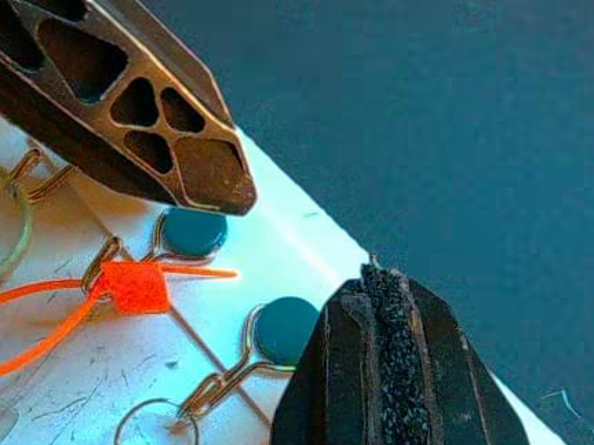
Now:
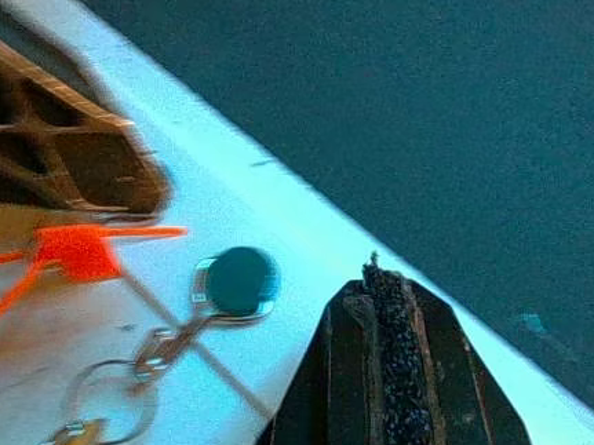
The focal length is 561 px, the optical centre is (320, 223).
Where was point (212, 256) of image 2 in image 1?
[261, 303]
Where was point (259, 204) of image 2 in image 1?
[307, 254]
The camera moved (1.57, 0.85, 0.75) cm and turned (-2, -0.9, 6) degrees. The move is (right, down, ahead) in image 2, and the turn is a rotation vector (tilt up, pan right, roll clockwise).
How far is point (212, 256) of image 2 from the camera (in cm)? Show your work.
In image 1: (261, 303)
Lens distortion: small
Corrected for the turn = (261, 303) rotated by (2, 0.9, -6) degrees = (278, 288)
Shift in x = 278 - 212 = 66 px
Pixels from centre = 278 - 320 = -42 px
Depth = (focal length * move right - pixels from centre * move ahead) / shift = (561 * 1.57 - (-42) * 0.75) / 66 = (880.77 - (-31.5)) / 66 = 912.27 / 66 = 13.8 cm
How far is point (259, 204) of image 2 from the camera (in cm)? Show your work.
In image 1: (307, 254)
Lens distortion: small
Corrected for the turn = (307, 254) rotated by (2, 0.9, -6) degrees = (318, 235)
Shift in x = 318 - 259 = 59 px
Pixels from centre = 318 - 320 = -2 px
Depth = (focal length * move right - pixels from centre * move ahead) / shift = (561 * 1.57 - (-2) * 0.75) / 59 = (880.77 - (-1.5)) / 59 = 882.27 / 59 = 15.0 cm
